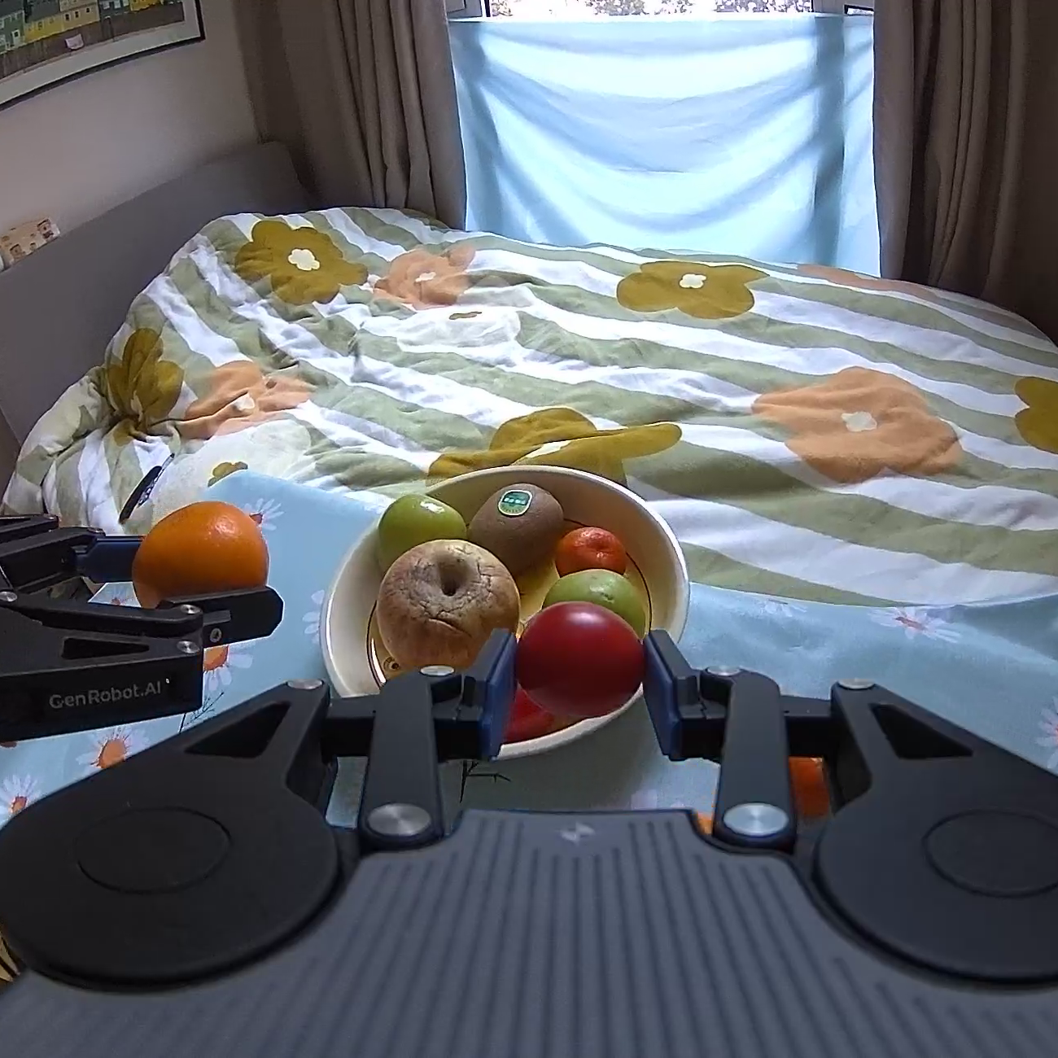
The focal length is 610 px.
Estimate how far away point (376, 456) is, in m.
0.786
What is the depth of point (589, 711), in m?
0.137
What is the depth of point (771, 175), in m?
1.292
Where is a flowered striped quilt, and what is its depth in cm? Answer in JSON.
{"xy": [832, 435], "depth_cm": 72.4}
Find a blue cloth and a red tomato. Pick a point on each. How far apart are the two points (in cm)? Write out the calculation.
Blue cloth: at (660, 133), depth ≈ 132.0 cm
Red tomato: at (579, 662), depth ≈ 13.2 cm
Gap in the image plane ≈ 98.4 cm
Depth gap = 132.0 − 13.2 = 118.8 cm
Straight-line distance = √(gap in the image plane² + depth gap²) = √(98.4² + 118.8²) = 154.3 cm
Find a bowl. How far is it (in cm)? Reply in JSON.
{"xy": [357, 662], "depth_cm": 30.6}
